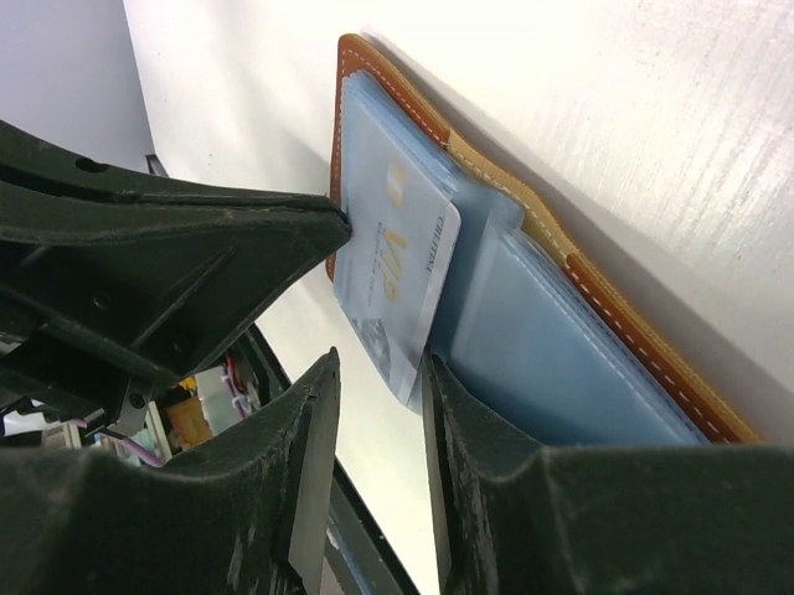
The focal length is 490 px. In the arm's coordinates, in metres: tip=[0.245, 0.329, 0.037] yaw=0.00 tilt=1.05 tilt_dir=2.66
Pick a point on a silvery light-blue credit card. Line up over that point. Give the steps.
Silvery light-blue credit card: pixel (398, 176)
Where the gripper would land: (402, 356)
Gap right in the image ~ 0.001 m
Gap up in the image ~ 0.057 m
Image right, in the arm's axes = (cos(yaw), sin(yaw)) = (cos(0.00), sin(0.00)) = (1.000, 0.000)
Image up, in the arm's axes = (-sin(yaw), cos(yaw)) = (0.000, 1.000)
Move = gap right * image right + gap up * image up = 0.001 * (1.000, 0.000) + 0.057 * (0.000, 1.000) = (0.001, 0.057) m
Target = tip + move = (0.245, 0.329) + (0.001, 0.057) = (0.246, 0.386) m
Length of the move = sqrt(0.001**2 + 0.057**2) = 0.057 m
Lined up already (within 0.02 m)? 0.057 >= 0.02, so no
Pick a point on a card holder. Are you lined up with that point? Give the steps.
Card holder: pixel (715, 418)
Where the gripper would land: (402, 356)
Gap right in the image ~ 0.084 m
Gap up in the image ~ 0.030 m (measured in the arm's xy plane; from this camera angle, the point appears below the landing spot)
Image right, in the arm's axes = (cos(yaw), sin(yaw)) = (cos(0.00), sin(0.00)) = (1.000, 0.000)
Image up, in the arm's axes = (-sin(yaw), cos(yaw)) = (0.000, 1.000)
Move = gap right * image right + gap up * image up = 0.084 * (1.000, 0.000) + 0.030 * (0.000, 1.000) = (0.084, 0.030) m
Target = tip + move = (0.245, 0.329) + (0.084, 0.030) = (0.329, 0.359) m
Length of the move = sqrt(0.084**2 + 0.030**2) = 0.089 m
Lined up (within 0.02 m)? 0.089 >= 0.02, so no
